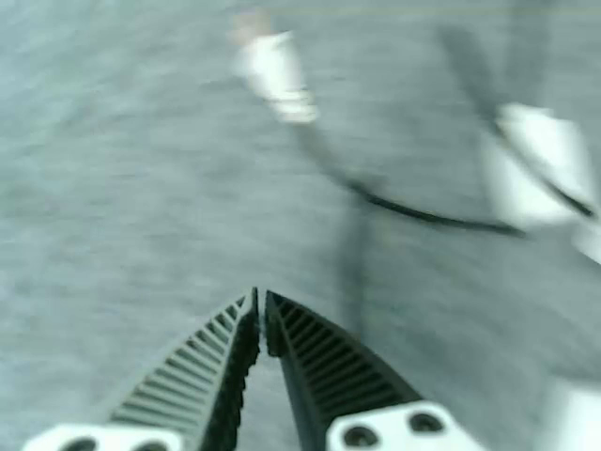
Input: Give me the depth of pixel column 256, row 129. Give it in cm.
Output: 18.6 cm
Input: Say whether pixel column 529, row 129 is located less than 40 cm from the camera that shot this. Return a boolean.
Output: true
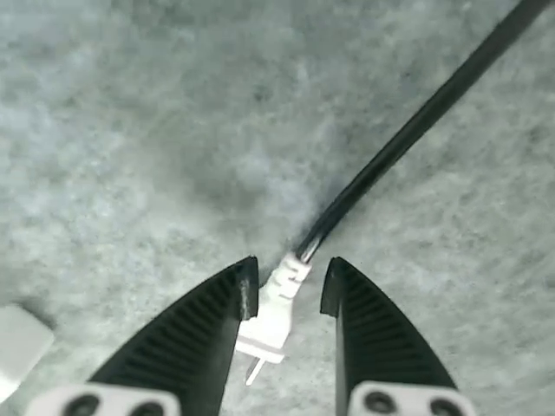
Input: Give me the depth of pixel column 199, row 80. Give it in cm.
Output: 11.0 cm
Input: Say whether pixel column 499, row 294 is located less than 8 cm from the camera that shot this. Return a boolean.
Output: false
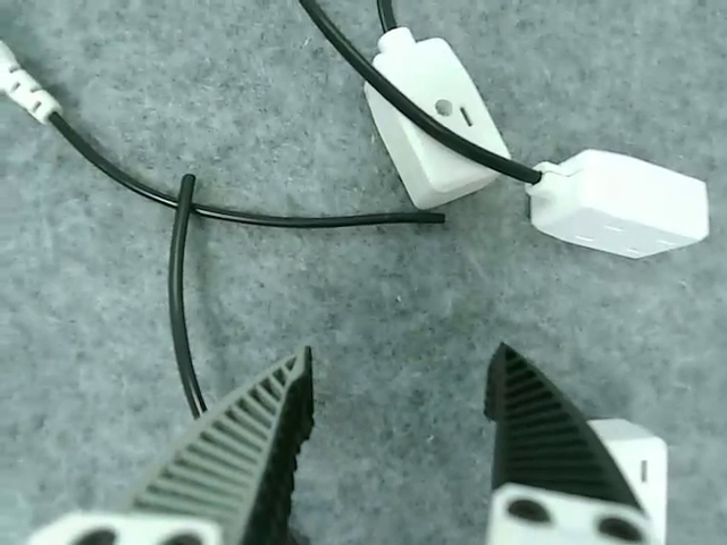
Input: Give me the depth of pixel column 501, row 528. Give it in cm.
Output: 7.0 cm
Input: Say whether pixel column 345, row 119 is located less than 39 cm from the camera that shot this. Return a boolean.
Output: true
